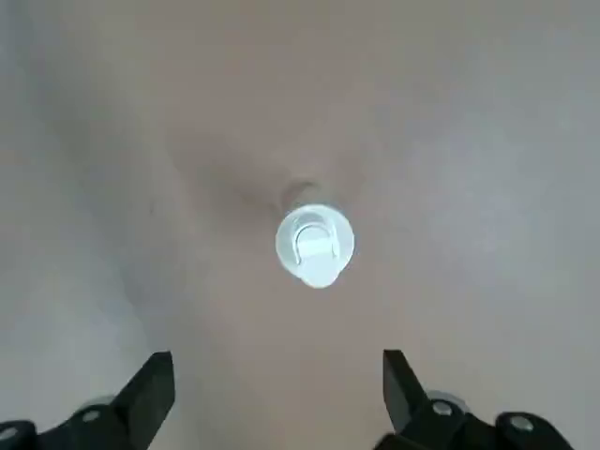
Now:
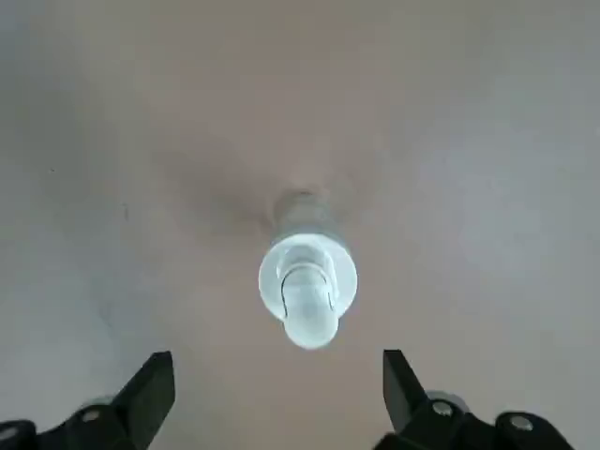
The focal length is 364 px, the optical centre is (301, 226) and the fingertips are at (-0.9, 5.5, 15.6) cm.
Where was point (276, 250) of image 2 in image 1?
[288, 219]
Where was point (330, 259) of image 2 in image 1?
[333, 222]
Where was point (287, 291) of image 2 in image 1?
[301, 245]
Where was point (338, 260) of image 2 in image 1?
[340, 224]
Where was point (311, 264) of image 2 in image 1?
[319, 224]
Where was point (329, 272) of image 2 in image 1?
[333, 231]
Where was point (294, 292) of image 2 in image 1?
[306, 245]
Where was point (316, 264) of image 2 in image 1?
[322, 224]
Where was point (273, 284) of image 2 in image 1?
[288, 245]
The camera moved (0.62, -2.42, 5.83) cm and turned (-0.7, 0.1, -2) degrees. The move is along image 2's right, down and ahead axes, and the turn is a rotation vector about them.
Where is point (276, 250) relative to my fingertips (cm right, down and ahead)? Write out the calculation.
In image 1: (288, 219)
Lens distortion: small
Corrected for the turn = (288, 219) rotated by (0.7, -0.1, 2) degrees = (288, 214)
Parallax in y = 214 − 250 = -36 px
Pixels from centre = 214 − 226 = -12 px
Depth = (focal length × move down − pixels from centre × move ahead) / parallax = (364 × (-2.42) − (-12) × 5.83) / (-36) = (-880.88 − (-69.96)) / (-36) = -810.92 / (-36) = 22.5 cm
Right of the camera = (x − centre x) × depth / focal length = (276 − 301) × 22.5 / 364 = -1.5 cm
Down from the camera = (y − centre y) × depth / focal length = (250 − 226) × 22.5 / 364 = 1.5 cm
Offset = (right, down, depth) − fingertips = (-1.5, 1.5, 22.5) − (-0.9, 5.5, 15.6) = (-0.6, -4.0, 6.9) cm
If I closed now, would that point be between the fingertips? no
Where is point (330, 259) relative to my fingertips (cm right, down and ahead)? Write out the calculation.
In image 1: (333, 222)
Lens distortion: small
Corrected for the turn = (333, 222) rotated by (0.7, -0.1, 2) degrees = (333, 219)
Parallax in y = 219 − 259 = -40 px
Pixels from centre = 219 − 226 = -7 px
Depth = (focal length × move down − pixels from centre × move ahead) / parallax = (364 × (-2.42) − (-7) × 5.83) / (-40) = (-880.88 − (-40.81)) / (-40) = -840.07 / (-40) = 21.0 cm
Right of the camera = (x − centre x) × depth / focal length = (330 − 301) × 21.0 / 364 = 1.7 cm
Down from the camera = (y − centre y) × depth / focal length = (259 − 226) × 21.0 / 364 = 1.9 cm
Offset = (right, down, depth) − fingertips = (1.7, 1.9, 21.0) − (-0.9, 5.5, 15.6) = (2.6, -3.6, 5.4) cm
If I closed now, would that point be between the fingertips? no
